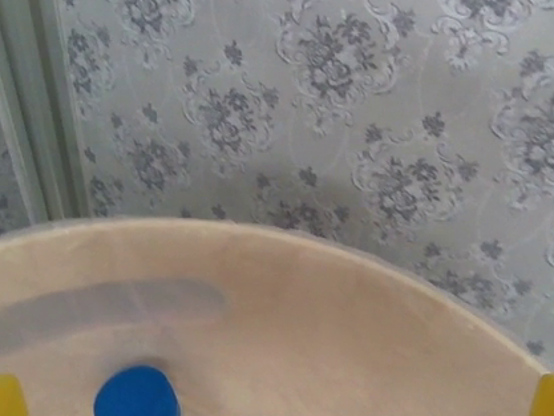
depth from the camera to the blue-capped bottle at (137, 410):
0.19 meters
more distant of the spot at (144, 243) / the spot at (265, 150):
the spot at (265, 150)
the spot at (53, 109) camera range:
0.37 meters
